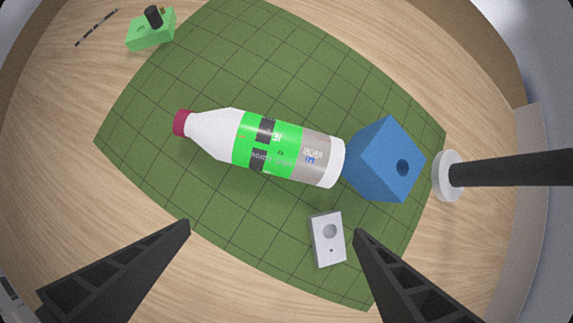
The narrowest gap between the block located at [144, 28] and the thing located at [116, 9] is 11 centimeters.
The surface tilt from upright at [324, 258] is 90 degrees.
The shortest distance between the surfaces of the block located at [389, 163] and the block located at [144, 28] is 29 centimeters.
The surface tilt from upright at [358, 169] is 0 degrees.
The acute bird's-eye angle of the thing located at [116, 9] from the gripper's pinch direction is 40 degrees.
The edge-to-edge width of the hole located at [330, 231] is 2 centimeters.
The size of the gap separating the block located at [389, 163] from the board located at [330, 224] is 4 centimeters.
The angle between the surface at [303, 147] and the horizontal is 2 degrees.
